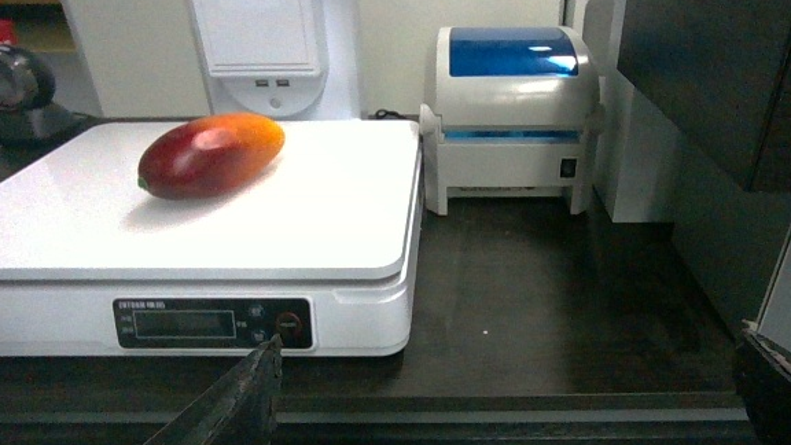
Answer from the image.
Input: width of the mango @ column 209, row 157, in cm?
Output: Around 6.0 centimeters across.
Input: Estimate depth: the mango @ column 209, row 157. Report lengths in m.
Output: I'd estimate 0.405 meters.
